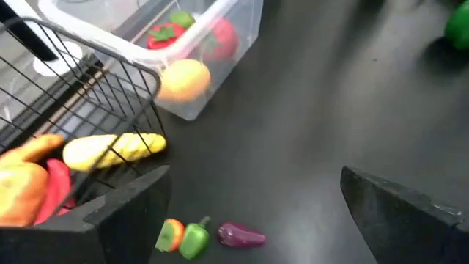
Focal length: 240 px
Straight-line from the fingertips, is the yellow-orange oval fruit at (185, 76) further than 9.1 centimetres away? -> yes
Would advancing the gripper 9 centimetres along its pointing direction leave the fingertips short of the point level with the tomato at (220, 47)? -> yes
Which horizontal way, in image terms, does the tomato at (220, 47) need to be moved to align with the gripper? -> right
